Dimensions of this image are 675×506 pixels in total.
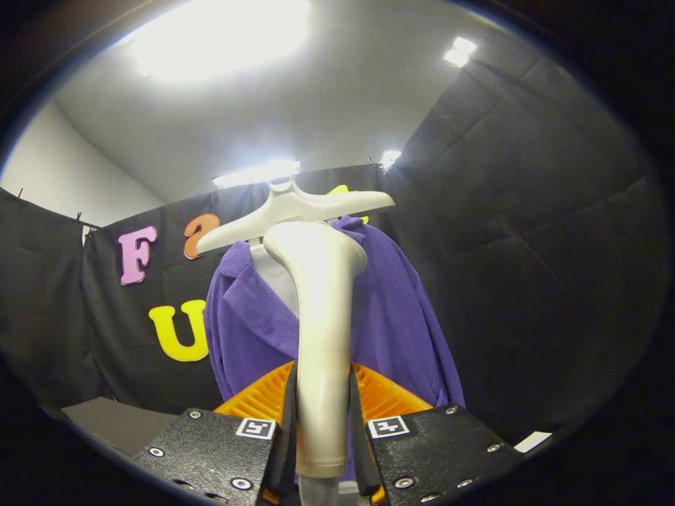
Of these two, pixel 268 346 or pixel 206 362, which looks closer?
pixel 268 346

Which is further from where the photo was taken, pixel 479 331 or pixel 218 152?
pixel 218 152

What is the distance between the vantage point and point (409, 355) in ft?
0.92

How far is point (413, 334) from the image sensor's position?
29.1 centimetres

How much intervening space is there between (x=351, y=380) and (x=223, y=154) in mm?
2812

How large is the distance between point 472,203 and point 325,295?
72.3 centimetres

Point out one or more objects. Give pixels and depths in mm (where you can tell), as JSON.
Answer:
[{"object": "garment steamer", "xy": [322, 316], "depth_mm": 124}, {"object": "purple ribbed garment", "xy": [406, 324], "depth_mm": 296}, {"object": "white hanger", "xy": [293, 207]}]

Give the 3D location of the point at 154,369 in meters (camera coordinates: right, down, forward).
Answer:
(-0.786, 0.575, 0.629)

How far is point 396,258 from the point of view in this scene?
1.093 feet

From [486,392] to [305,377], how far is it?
2.882 ft

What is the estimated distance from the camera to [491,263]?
60.7 centimetres

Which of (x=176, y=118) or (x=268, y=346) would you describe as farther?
(x=176, y=118)

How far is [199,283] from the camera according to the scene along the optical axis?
846 mm

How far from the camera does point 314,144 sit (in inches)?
99.69

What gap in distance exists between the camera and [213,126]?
1.68 m

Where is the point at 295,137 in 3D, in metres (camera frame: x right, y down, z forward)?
(-0.452, -1.530, 2.305)

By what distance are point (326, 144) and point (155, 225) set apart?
233.8 centimetres

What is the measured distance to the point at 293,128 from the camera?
2.12m
